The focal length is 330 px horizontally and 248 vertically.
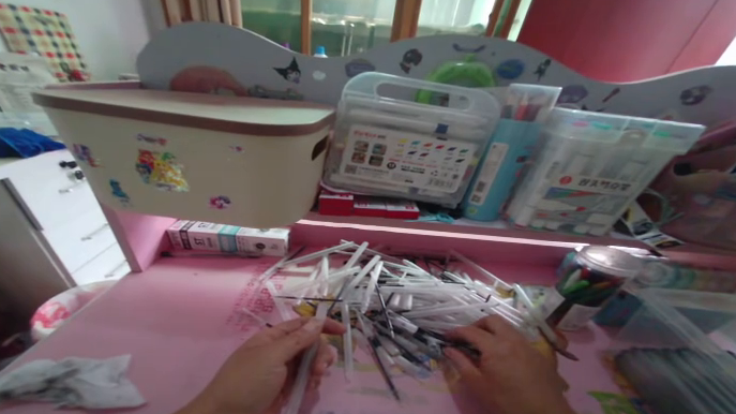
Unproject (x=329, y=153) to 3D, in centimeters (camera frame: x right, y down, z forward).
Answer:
(-4.3, -7.7, 37.9)

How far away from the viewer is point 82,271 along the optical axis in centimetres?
89.9

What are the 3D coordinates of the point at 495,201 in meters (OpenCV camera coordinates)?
(0.149, -0.006, 0.404)

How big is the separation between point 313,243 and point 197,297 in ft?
0.674

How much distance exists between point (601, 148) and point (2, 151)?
1.064 metres

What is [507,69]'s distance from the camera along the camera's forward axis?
1.313 feet

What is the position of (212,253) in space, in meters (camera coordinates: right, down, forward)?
(-0.245, 0.099, 0.505)

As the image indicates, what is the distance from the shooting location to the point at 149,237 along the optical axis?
1.485 feet

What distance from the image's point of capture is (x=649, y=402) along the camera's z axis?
32.1 centimetres

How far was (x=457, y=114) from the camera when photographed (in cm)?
35.7

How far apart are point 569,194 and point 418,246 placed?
0.263m

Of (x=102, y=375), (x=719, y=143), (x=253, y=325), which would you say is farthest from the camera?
(x=719, y=143)

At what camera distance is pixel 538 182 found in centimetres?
35.9

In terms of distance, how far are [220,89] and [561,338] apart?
585 millimetres

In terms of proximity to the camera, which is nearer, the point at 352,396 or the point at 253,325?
the point at 352,396

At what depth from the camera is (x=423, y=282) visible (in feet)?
1.427

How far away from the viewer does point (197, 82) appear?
1.356 ft

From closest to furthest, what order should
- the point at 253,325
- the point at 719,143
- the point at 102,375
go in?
the point at 102,375
the point at 253,325
the point at 719,143

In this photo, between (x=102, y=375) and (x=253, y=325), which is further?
(x=253, y=325)

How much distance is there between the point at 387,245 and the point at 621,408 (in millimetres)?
372

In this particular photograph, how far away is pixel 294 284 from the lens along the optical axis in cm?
44.4

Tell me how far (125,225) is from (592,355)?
60.6 cm
